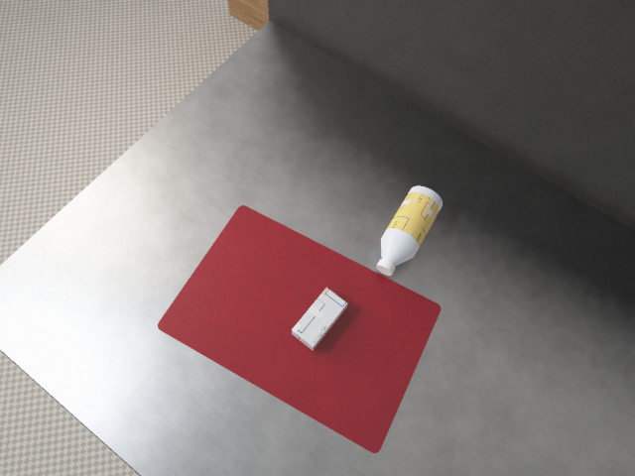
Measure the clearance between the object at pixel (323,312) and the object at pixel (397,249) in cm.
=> 8 cm.
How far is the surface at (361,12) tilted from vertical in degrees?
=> 0°.
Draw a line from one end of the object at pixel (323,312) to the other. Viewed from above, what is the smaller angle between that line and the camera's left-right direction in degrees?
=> 52°.
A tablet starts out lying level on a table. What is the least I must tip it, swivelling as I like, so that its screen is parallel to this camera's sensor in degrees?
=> 24°.
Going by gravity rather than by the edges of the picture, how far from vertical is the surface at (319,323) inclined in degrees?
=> 90°.
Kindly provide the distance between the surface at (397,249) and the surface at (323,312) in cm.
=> 16 cm.
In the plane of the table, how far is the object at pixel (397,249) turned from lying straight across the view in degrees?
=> 59°.
